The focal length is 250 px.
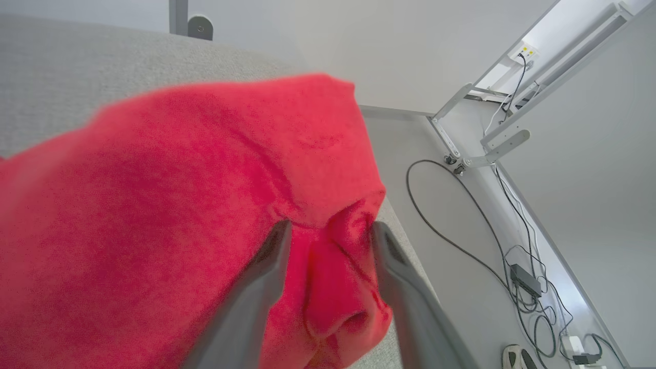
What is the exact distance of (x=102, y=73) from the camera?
194 millimetres

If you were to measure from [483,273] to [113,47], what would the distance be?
0.719 metres

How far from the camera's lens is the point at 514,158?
0.693 m

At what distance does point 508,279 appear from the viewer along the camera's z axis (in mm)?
578

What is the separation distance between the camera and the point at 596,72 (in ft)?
1.847

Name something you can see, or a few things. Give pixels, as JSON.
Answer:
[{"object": "garment", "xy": [180, 205]}]

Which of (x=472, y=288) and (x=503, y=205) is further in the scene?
(x=503, y=205)

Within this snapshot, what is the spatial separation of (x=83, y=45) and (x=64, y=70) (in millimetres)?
39

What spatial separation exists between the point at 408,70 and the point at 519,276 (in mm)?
571

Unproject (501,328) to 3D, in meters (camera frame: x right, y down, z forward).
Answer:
(0.357, 0.294, 0.500)

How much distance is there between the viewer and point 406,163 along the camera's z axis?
0.670 m

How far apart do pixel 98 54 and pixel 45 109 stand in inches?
3.02

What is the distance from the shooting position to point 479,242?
0.608 meters

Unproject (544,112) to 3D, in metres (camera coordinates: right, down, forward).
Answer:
(0.557, -0.183, 0.625)

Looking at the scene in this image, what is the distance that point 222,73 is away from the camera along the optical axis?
0.848 feet

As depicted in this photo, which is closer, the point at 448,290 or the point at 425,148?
the point at 448,290

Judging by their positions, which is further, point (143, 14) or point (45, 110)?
point (143, 14)

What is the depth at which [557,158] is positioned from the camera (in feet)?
1.990
